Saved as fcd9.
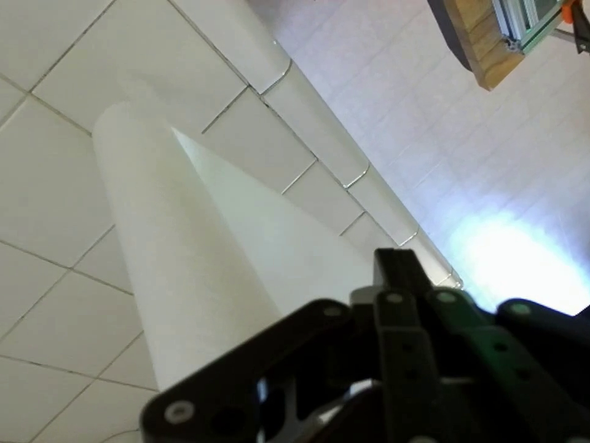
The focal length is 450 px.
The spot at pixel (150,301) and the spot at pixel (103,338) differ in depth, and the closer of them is the spot at pixel (150,301).
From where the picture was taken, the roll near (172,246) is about 8.2 inches away.
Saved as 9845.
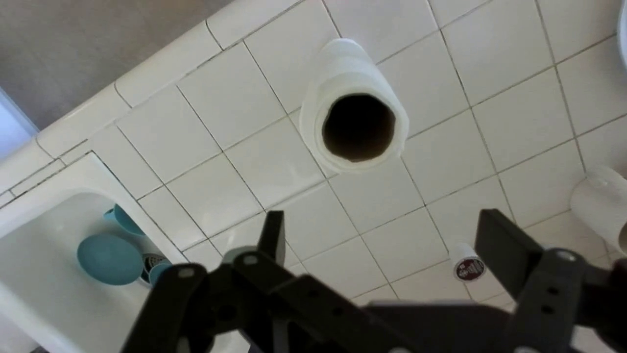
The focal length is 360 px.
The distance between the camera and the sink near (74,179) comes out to 21.9 inches.
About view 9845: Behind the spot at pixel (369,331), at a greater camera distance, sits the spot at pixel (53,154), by 18.3 inches.
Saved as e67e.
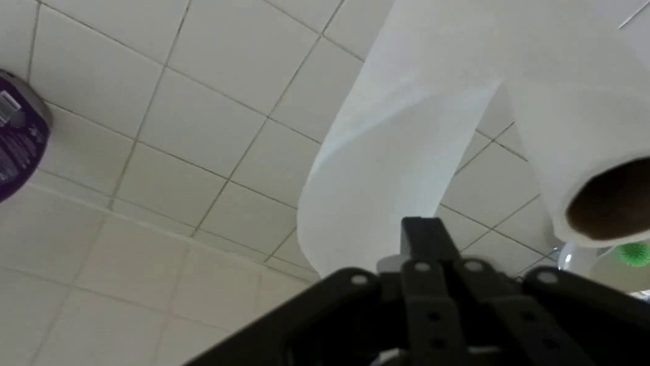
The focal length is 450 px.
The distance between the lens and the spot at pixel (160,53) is 17.3 inches.
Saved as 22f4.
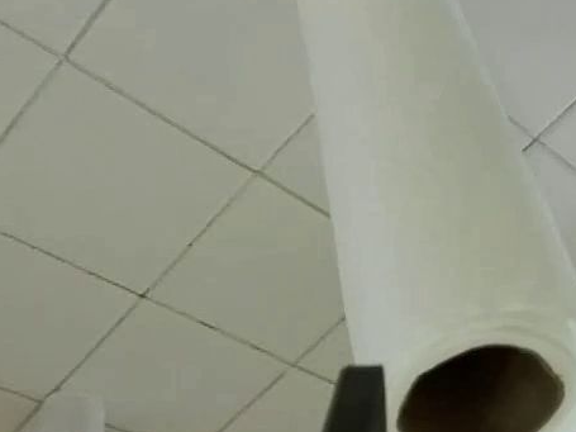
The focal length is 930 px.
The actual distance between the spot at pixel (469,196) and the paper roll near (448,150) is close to 0.9 inches.
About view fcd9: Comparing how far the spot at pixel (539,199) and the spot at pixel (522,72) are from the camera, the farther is the spot at pixel (539,199).
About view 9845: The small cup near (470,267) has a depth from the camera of 21.8 inches.
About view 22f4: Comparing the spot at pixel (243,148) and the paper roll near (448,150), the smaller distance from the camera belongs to the paper roll near (448,150).
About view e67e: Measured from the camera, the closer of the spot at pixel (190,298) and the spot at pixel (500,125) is the spot at pixel (500,125).
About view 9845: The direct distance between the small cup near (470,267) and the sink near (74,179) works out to 24.7 inches.
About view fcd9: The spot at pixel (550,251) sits 118.3 inches from the camera.
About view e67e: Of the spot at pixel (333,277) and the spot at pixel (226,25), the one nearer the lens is the spot at pixel (333,277).
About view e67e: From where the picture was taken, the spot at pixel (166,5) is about 16.0 inches away.
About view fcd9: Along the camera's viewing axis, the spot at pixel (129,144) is 11.1 inches out.
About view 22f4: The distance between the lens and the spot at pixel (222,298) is 22.6 inches.
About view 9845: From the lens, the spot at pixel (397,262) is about 23.7 inches away.
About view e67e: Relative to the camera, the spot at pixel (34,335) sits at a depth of 19.6 inches.
